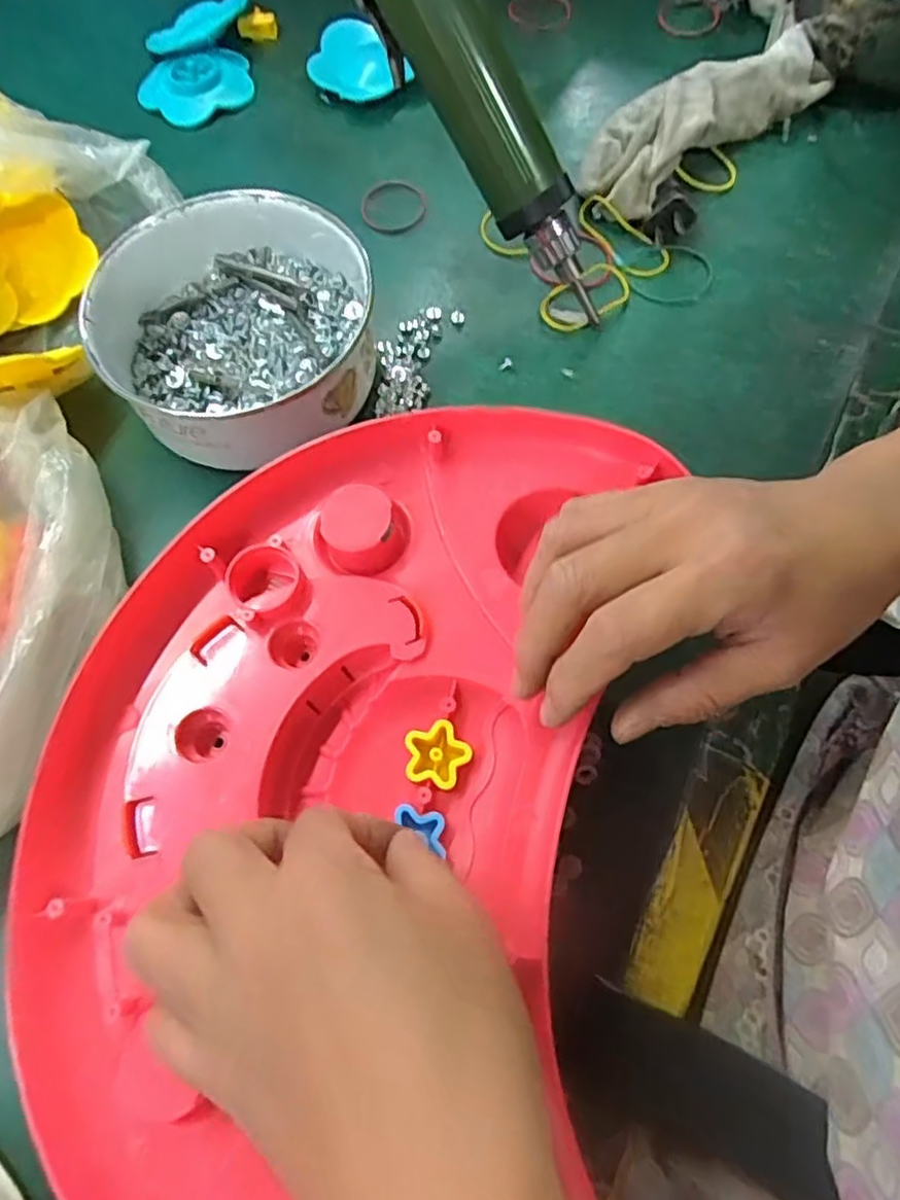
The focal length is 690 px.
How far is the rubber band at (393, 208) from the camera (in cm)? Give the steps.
Edges: (360, 208), (427, 208)
Physical span ≈ 4.2 cm
Apparent span = 427 - 360 = 67 px
Distance from the camera = focal length · physical span / apparent span = 690 · 4.2 / 67 = 43.3 cm
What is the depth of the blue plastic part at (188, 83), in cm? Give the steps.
Edges: (138, 103), (251, 75)
Physical span ≈ 8.2 cm
Apparent span = √((251 - 138)² + (103 - 75)²) = 116 px
Distance from the camera = focal length · physical span / apparent span = 690 · 8.2 / 116 = 48.8 cm
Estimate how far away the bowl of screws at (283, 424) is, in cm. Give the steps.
Edges: (79, 329), (372, 329)
Physical span ≈ 15.4 cm
Apparent span = 372 - 79 = 293 px
Distance from the camera = focal length · physical span / apparent span = 690 · 15.4 / 293 = 36.3 cm
